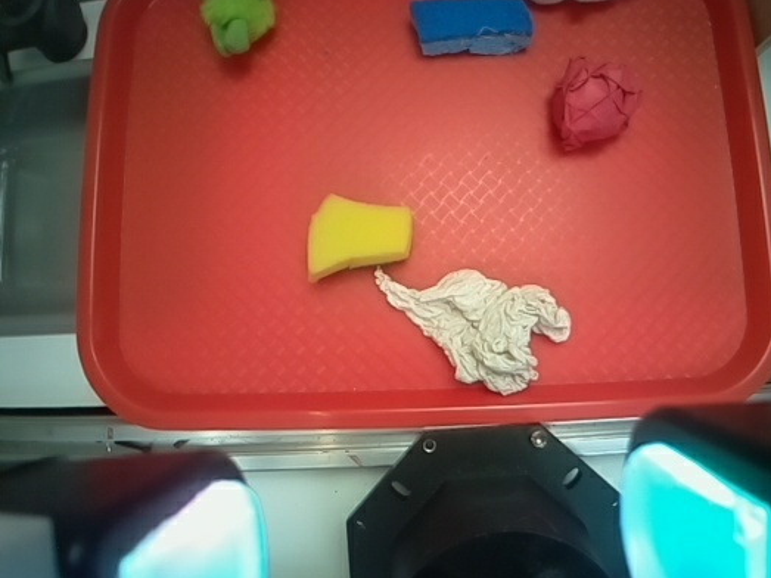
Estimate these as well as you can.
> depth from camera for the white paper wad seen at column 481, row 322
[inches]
Around 11.3 inches.
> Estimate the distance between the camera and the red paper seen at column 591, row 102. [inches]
Around 11.3 inches.
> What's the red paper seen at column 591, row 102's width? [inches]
Around 1.9 inches.
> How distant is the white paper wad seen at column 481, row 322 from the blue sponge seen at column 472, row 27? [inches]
Around 7.2 inches.
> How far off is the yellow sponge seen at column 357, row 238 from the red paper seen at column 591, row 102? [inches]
Around 6.3 inches.
